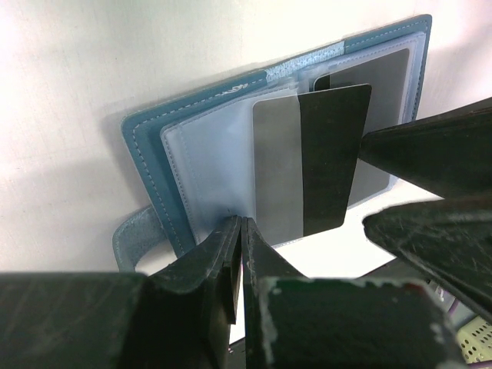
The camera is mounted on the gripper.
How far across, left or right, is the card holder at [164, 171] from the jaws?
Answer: Best guess: 2.7 centimetres to the left.
